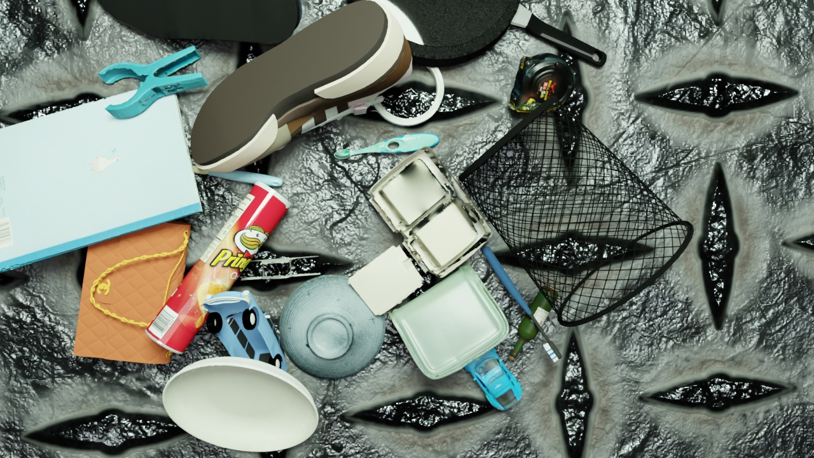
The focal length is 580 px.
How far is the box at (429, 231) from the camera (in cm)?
72.2
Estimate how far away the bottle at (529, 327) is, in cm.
75.6
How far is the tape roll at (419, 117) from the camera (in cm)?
73.2
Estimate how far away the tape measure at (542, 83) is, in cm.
72.0
